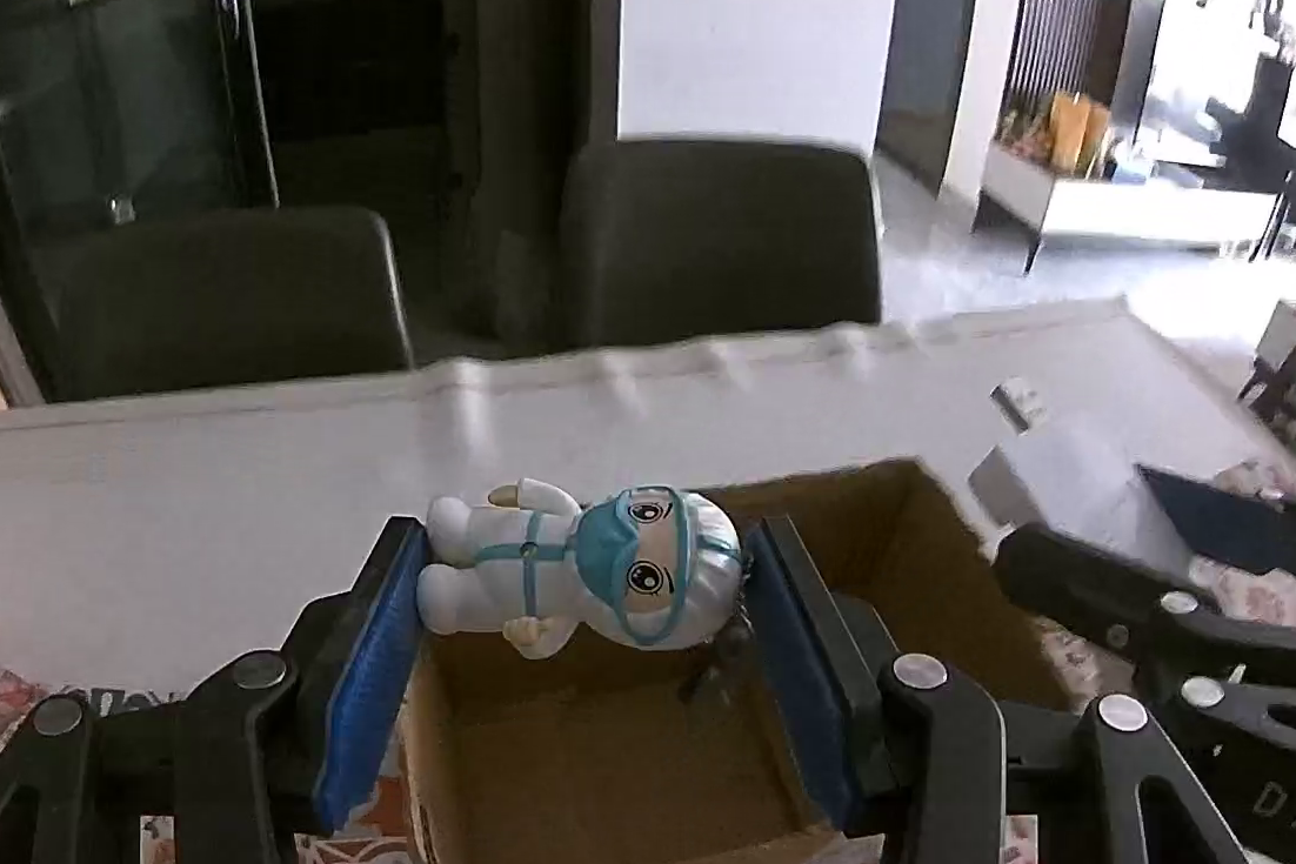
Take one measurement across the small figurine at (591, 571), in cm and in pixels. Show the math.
Real size ~ 4.8 cm
Opposite edges: (436, 562), (739, 580)
Size in pixels = sqrt((739 - 436)**2 + (580 - 562)**2) = 304 px
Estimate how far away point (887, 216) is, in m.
2.734
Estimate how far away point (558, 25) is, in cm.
143.6
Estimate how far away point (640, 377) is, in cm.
61.1
